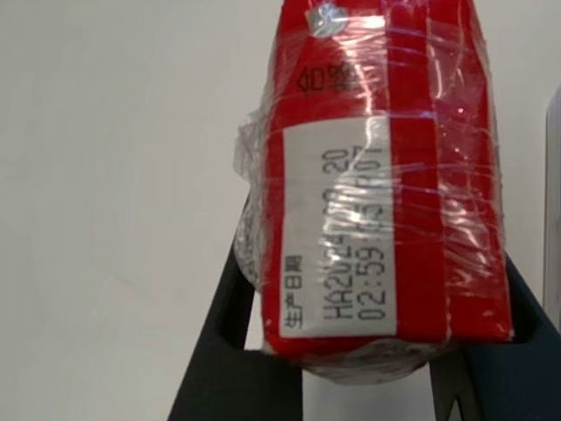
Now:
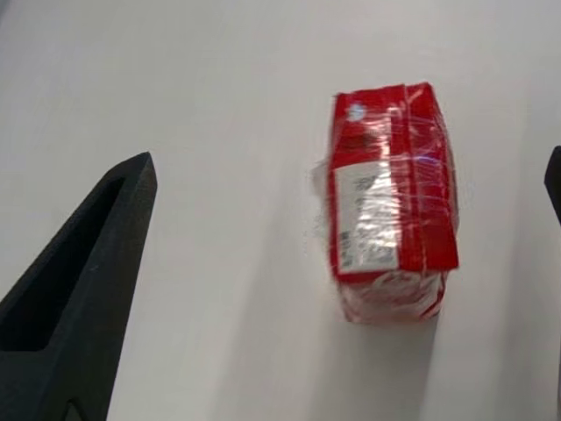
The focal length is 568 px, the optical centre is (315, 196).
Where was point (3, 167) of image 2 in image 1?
out of view
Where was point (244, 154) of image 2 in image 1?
[181, 189]
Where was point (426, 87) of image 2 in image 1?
moved
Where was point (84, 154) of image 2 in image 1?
[5, 197]
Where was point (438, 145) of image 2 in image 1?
moved
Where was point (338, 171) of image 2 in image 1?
moved
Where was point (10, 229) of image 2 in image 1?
out of view
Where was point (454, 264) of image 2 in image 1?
moved
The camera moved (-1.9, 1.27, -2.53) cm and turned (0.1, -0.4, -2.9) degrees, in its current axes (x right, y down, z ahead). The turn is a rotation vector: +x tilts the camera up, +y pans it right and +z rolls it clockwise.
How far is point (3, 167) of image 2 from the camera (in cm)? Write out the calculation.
Same point in image 1: out of view, so can't triangulate
Depth by eye ~ 24.9 cm
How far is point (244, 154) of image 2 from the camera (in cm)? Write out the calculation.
Same point in image 1: (181, 189)
Lens distortion: small
Corrected for the turn = (181, 189) rotated by (-0.1, 0.4, 2.9) degrees = (186, 183)
Parallax in x = 186 - 244 = -58 px
Pixels from centre = 186 - 315 = -129 px
Depth = (focal length * move right - pixels from centre * move ahead) / parallax = (568 * (-1.9) - (-129) * (-2.53)) / (-58) = (-1079.2 - 326.37) / (-58) = -1405.57 / (-58) = 24.2 cm
